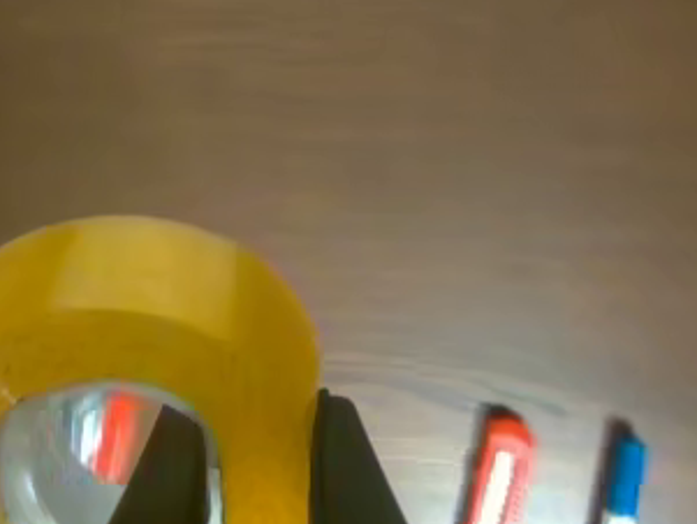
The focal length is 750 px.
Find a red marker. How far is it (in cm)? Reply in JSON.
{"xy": [489, 485], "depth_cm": 37.9}
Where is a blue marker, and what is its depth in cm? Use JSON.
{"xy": [617, 485], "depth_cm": 37.8}
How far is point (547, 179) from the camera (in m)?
0.385
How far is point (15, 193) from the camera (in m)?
0.377
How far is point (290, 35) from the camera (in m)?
0.380
